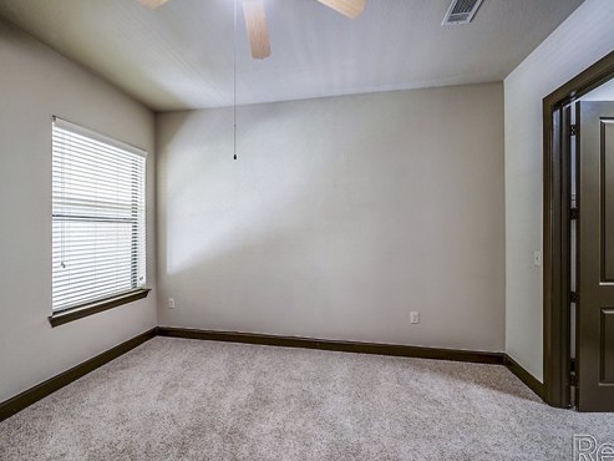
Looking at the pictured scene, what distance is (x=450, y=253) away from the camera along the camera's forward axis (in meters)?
2.79

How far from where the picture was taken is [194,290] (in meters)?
3.35

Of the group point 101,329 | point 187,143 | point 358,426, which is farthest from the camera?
point 187,143

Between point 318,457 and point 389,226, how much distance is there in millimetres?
2024

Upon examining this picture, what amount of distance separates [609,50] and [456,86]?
1.22 meters

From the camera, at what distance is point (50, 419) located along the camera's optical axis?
1.91 metres

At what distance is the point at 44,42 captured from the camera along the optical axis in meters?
2.17

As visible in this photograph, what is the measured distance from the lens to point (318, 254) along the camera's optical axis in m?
3.07

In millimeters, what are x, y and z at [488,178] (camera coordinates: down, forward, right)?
(-489, 2701, 1729)

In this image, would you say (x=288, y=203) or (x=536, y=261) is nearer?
(x=536, y=261)

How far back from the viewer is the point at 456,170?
9.07 feet

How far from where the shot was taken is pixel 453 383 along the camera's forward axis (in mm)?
2367

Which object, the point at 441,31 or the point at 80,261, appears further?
the point at 80,261

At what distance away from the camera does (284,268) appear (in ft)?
10.3

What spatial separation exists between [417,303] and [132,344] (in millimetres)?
3028

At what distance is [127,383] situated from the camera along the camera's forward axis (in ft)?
7.73

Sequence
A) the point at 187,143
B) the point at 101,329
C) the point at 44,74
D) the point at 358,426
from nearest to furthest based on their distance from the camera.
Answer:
the point at 358,426, the point at 44,74, the point at 101,329, the point at 187,143

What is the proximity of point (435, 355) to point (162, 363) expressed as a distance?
265 centimetres

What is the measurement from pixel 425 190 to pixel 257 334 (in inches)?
93.6

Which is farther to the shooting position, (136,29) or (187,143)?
(187,143)

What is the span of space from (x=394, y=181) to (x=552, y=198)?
49.2 inches

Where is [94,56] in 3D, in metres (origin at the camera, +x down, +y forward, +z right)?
(-1.43, 2.34, -1.75)

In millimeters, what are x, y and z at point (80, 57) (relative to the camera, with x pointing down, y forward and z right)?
(-1429, 2361, -1877)
